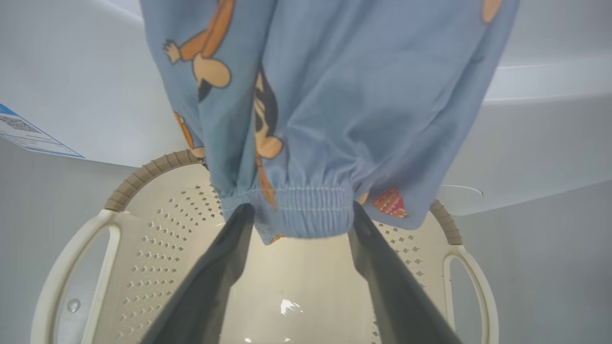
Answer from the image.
Input: Tell me by how much the spot at (133, 161) is farther from the camera than the spot at (123, 123). Use centimeters.
Output: 7.9
Input: Tell me by how much the spot at (470, 235) is farther from the camera than the spot at (137, 230). Use centimeters.
Output: 17.8
Input: How far back from the lens is the spot at (60, 293) in centimeters?
Output: 12.1
Input: Estimate the camera's range to the spot at (161, 166). Use centimeters.
Output: 17.9
Input: depth from camera for the spot at (90, 51)
Use centimeters.
Output: 11.6
